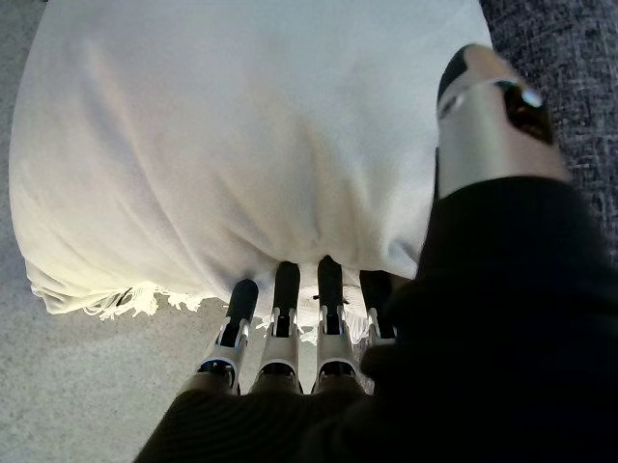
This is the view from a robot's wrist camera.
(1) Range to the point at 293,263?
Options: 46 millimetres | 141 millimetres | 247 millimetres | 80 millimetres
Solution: 141 millimetres
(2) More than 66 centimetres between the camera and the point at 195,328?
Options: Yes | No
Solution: No
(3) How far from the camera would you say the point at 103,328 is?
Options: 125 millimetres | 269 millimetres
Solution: 269 millimetres
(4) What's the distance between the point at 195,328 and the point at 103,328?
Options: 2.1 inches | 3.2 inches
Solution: 3.2 inches
